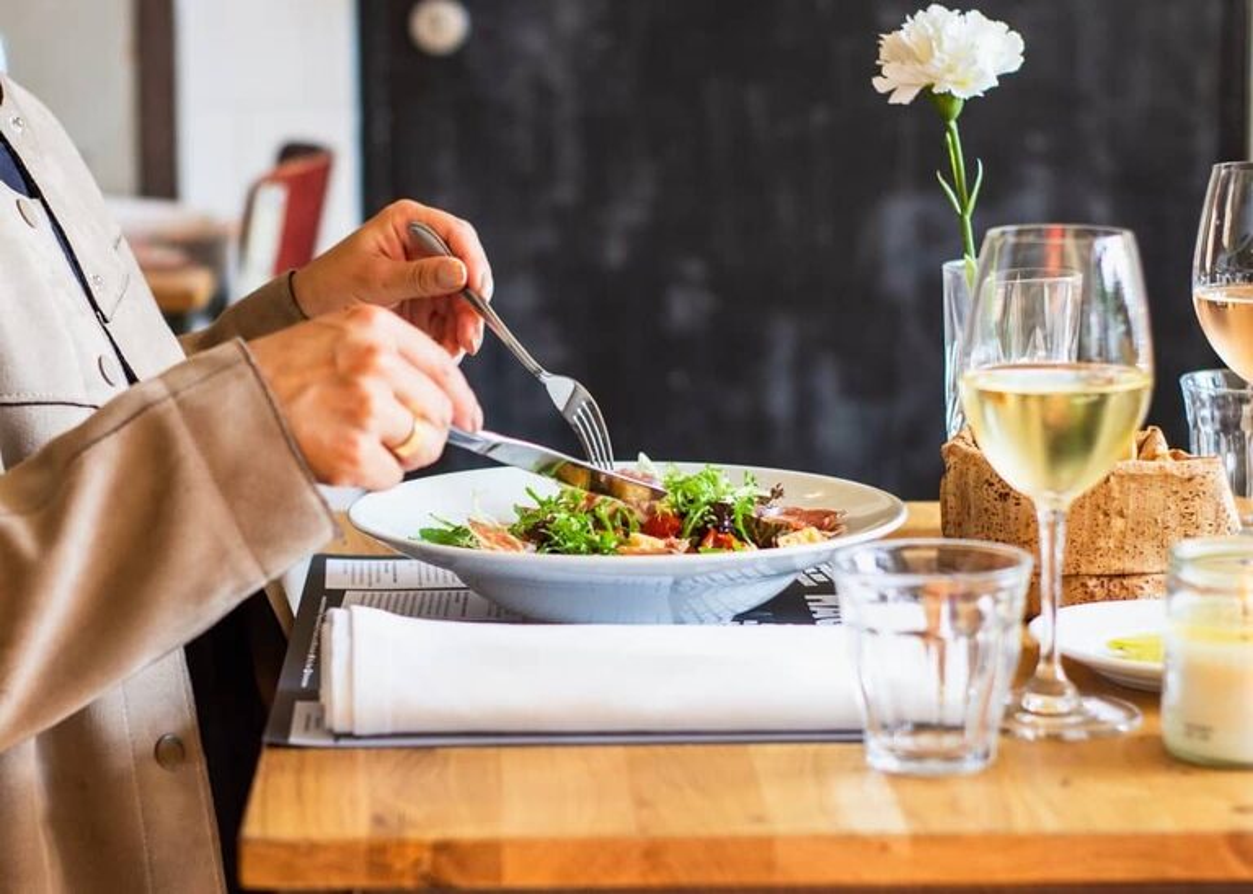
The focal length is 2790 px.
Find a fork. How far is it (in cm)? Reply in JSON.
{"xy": [557, 385], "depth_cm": 155.1}
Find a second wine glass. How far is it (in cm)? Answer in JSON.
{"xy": [1059, 411], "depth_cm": 119.4}
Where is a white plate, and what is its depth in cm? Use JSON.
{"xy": [614, 576], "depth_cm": 130.8}
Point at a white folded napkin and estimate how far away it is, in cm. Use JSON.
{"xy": [581, 674], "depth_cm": 120.4}
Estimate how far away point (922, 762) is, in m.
1.156
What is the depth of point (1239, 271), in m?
1.391
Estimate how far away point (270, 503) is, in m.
1.211
